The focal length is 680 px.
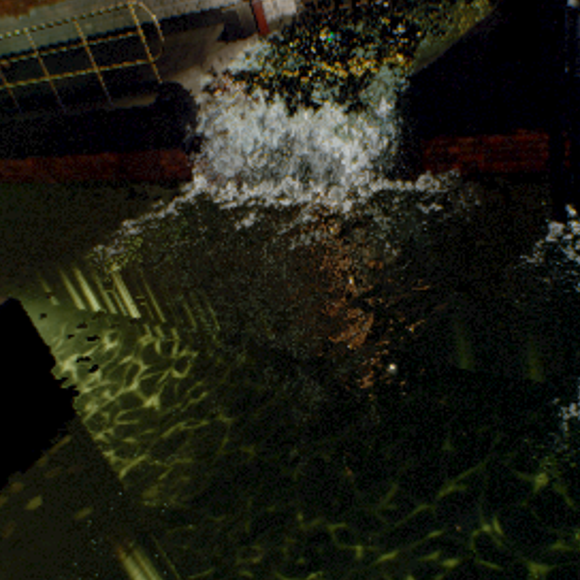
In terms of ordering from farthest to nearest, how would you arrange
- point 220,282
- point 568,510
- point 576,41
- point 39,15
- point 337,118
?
point 39,15, point 220,282, point 337,118, point 568,510, point 576,41

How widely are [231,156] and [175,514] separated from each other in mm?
5349

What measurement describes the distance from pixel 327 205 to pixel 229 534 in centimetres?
487

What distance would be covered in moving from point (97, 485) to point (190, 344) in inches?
268

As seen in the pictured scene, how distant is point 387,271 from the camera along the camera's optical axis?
9.98 metres

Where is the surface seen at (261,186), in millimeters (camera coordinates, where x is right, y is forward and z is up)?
(-411, 10201, 1424)

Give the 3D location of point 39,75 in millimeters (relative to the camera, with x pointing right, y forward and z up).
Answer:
(-5082, 14601, 4222)

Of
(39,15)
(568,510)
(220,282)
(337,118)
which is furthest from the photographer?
(39,15)

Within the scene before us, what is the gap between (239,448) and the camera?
11048 mm

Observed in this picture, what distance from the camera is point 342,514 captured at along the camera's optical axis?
9.24 metres

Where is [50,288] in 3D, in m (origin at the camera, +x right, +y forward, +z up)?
(-5.51, 15.89, -0.09)

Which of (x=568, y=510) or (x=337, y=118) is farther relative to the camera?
(x=337, y=118)

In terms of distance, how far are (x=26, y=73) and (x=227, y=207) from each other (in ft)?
22.6

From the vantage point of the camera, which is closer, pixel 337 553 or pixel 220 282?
pixel 337 553

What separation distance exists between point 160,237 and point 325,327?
11.2ft

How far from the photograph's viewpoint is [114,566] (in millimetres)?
6714

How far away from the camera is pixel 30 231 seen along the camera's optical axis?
14.8 meters

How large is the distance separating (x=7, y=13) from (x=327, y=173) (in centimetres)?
913

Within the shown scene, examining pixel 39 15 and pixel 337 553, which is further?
pixel 39 15

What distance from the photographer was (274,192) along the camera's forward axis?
10.1 metres

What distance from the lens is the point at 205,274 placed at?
39.9 feet

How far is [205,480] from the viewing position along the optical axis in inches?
419

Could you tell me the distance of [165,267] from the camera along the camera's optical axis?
12.8 metres
